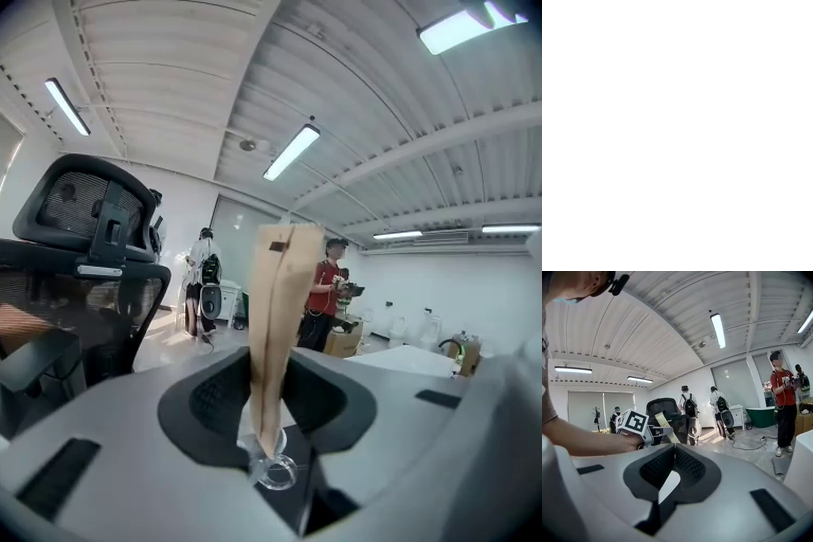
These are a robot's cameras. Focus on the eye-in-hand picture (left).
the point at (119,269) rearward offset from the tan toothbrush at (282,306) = 0.18m.
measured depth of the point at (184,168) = 2.69m.
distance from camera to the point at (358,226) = 3.81m.
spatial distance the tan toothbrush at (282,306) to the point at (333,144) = 2.52m.
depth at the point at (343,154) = 1.85m.
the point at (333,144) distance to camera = 1.73m.
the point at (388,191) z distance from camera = 2.31m.
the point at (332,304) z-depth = 1.61m.
